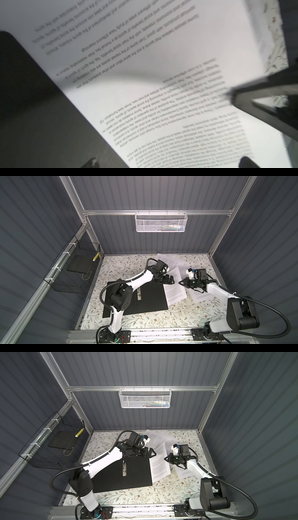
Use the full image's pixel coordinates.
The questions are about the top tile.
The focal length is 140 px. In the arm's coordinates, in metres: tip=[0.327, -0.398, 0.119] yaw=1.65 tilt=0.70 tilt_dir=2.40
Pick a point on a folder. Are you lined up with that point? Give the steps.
Folder: at (22, 122)
Going straight down, the gripper lands at: (128, 129)
Gap right in the image: about -0.094 m
Gap up in the image: about 0.018 m
Image right, in the arm's axes = (cos(yaw), sin(yaw)) = (cos(1.65), sin(1.65)) = (-0.079, 0.997)
Image up, in the arm's axes = (-sin(yaw), cos(yaw)) = (-0.997, -0.079)
Move = gap right * image right + gap up * image up = -0.094 * (-0.079, 0.997) + 0.018 * (-0.997, -0.079) = (-0.011, -0.095) m
Target = tip + move = (0.327, -0.398) + (-0.011, -0.095) = (0.316, -0.493) m
Length of the move = sqrt((-0.011)^2 + (-0.095)^2) = 0.096 m
Lined up (within 0.02 m)? 0.096 >= 0.02, so no
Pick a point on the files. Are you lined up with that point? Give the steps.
Files: at (163, 56)
Going straight down, the gripper lands at: (128, 129)
Gap right in the image: about 0.020 m
Gap up in the image: about 0.075 m
Image right, in the arm's axes = (cos(yaw), sin(yaw)) = (cos(1.65), sin(1.65)) = (-0.079, 0.997)
Image up, in the arm's axes = (-sin(yaw), cos(yaw)) = (-0.997, -0.079)
Move = gap right * image right + gap up * image up = 0.020 * (-0.079, 0.997) + 0.075 * (-0.997, -0.079) = (-0.076, 0.014) m
Target = tip + move = (0.327, -0.398) + (-0.076, 0.014) = (0.251, -0.384) m
Length of the move = sqrt((-0.076)^2 + 0.014^2) = 0.077 m
Lined up (within 0.02 m)? 0.077 >= 0.02, so no
